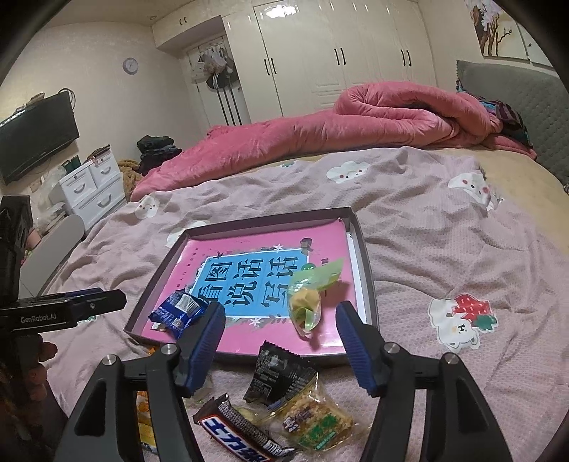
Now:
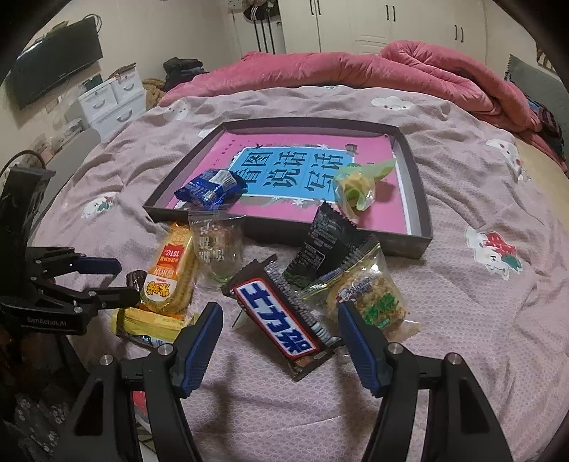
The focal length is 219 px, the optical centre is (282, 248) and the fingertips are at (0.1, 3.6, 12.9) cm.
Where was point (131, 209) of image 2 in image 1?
[115, 328]
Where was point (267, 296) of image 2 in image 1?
[224, 427]
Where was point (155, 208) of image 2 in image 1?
[133, 334]
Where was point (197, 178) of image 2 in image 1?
[165, 302]
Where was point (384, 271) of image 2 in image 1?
[324, 396]
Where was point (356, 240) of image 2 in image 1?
[299, 368]
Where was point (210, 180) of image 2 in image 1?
[176, 305]
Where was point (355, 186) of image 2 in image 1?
[302, 304]
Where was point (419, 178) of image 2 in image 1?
[369, 272]
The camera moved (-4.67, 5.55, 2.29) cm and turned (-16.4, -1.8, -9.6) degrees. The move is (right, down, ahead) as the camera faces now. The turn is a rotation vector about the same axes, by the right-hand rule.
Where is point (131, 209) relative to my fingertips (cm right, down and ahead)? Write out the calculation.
Same point in image 1: (115, 328)
Lens distortion: too large to triangulate
Depth by eye ≈ 24.4 cm
Right of the camera ≈ -20.5 cm
Down from the camera ≈ -5.4 cm
From the fingertips = (right, down, depth) - fingertips = (-20.5, -5.4, 24.4) - (0.1, 3.6, 12.9) = (-20.6, -9.0, 11.5) cm
Would closing now pinch that exact spot? no
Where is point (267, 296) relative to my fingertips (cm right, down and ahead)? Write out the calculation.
Same point in image 1: (224, 427)
Lens distortion: too large to triangulate
Depth by eye ≈ 12.3 cm
Right of the camera = (x - centre x) · depth / focal length = (267 - 282) · 12.3 / 219 = -0.8 cm
Down from the camera = (y - centre y) · depth / focal length = (296 - 248) · 12.3 / 219 = 2.7 cm
From the fingertips = (right, down, depth) - fingertips = (-0.8, 2.7, 12.3) - (0.1, 3.6, 12.9) = (-0.9, -0.9, -0.6) cm
Would closing now pinch that exact spot? maybe
